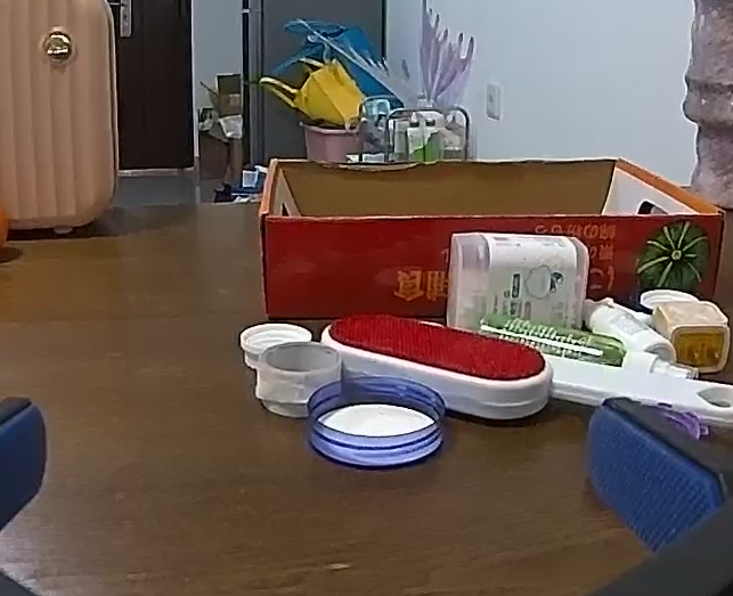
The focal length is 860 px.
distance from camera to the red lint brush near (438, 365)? 440 mm.
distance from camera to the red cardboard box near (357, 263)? 557 mm.
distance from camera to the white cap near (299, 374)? 434 mm.
